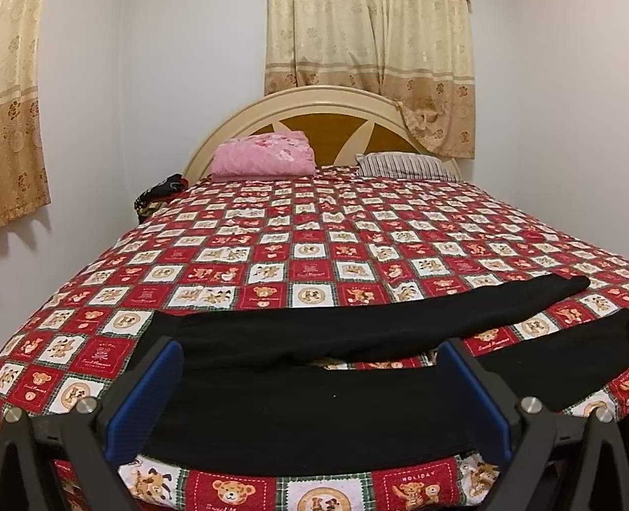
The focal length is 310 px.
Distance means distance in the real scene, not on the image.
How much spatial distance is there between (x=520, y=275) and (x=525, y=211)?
1.839 meters

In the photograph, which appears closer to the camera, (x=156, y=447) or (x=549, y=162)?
(x=156, y=447)

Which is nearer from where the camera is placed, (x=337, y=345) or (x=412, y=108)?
(x=337, y=345)

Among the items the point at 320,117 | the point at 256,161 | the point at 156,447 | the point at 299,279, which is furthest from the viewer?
the point at 320,117

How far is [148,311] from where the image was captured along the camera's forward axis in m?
0.510

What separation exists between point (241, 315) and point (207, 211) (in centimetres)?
72.3

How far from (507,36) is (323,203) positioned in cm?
216.0

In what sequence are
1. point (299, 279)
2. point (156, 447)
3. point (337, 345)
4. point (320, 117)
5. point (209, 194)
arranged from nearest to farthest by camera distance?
1. point (156, 447)
2. point (337, 345)
3. point (299, 279)
4. point (209, 194)
5. point (320, 117)

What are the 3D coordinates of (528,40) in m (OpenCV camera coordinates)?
(1.633, -1.615, 1.429)

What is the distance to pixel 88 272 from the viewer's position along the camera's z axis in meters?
0.676

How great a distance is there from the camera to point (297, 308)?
514 mm

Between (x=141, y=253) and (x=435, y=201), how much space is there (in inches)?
43.73

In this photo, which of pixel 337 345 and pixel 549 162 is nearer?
pixel 337 345

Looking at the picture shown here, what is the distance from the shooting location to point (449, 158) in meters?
1.943

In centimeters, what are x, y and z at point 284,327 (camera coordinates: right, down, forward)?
(-4.5, 11.0, 45.6)

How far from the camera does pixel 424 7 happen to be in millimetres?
1517

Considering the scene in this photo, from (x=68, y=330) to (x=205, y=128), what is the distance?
179.3cm

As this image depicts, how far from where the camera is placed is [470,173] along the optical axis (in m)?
2.012

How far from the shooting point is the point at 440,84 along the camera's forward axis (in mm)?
1749

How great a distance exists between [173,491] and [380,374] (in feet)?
0.947

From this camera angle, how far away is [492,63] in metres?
1.671

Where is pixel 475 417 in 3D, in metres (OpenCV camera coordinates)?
(0.053, 0.053, 0.080)

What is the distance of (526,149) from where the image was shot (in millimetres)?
1829
